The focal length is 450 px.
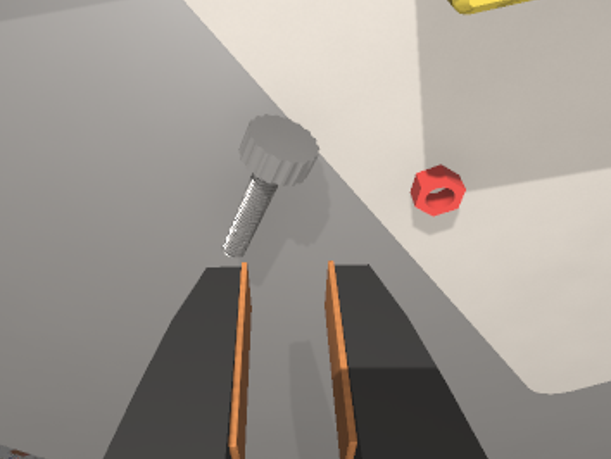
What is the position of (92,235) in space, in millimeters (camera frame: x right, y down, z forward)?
(-72, 1, 147)

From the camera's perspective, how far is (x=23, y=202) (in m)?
0.14

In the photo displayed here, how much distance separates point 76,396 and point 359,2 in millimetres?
231

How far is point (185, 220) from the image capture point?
14.4cm

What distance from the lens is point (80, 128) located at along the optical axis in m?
0.12

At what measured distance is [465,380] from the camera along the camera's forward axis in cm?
23.0

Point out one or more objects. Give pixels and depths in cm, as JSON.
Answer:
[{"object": "nut", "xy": [439, 197], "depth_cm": 13.7}, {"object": "bolt", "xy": [270, 159], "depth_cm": 10.4}]

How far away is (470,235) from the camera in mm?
154

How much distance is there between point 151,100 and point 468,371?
0.19 meters

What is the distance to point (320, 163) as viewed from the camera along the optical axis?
0.13 metres

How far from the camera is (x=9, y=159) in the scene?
0.404 feet

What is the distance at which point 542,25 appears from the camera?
102 millimetres

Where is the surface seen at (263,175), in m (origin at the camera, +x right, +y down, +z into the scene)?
(-0.011, -0.014, 0.108)
